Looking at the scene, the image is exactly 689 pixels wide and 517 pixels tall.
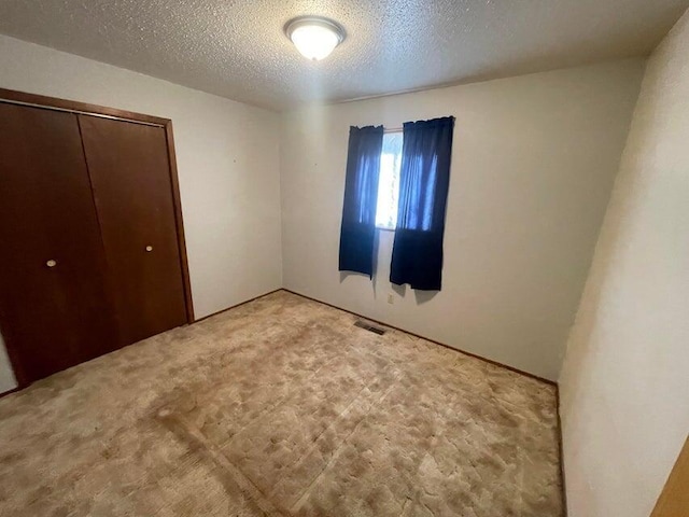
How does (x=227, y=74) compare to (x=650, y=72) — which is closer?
(x=650, y=72)

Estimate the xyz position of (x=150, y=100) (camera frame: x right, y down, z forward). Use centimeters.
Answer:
(-169, -138, 236)

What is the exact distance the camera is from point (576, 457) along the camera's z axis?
4.44 feet

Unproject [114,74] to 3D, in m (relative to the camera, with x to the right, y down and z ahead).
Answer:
(-1.82, -1.46, 2.15)

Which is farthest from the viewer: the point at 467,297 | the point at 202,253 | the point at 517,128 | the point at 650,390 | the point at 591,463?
the point at 202,253

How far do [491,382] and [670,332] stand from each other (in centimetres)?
154

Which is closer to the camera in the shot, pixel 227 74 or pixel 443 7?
pixel 443 7

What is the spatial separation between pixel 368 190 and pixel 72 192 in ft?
8.10

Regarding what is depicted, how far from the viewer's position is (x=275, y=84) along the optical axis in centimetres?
241

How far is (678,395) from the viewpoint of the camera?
746 millimetres

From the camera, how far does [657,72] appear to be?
1432 mm

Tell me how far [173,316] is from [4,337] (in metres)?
1.12

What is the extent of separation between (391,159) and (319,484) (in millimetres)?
2623

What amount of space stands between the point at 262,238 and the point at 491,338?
2844 mm

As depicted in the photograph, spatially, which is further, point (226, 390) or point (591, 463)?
point (226, 390)

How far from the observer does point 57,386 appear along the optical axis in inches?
79.8

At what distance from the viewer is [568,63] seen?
1770 millimetres

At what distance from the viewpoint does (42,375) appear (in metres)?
2.10

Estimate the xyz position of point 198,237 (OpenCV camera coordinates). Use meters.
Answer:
(-1.57, -0.23, 2.91)

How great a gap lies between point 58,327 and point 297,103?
299 cm

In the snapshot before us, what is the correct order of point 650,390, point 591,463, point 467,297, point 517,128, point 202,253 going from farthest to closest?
point 202,253 → point 467,297 → point 517,128 → point 591,463 → point 650,390

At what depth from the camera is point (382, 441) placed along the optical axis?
1.66 metres

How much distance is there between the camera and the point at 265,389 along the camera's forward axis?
2.05 m
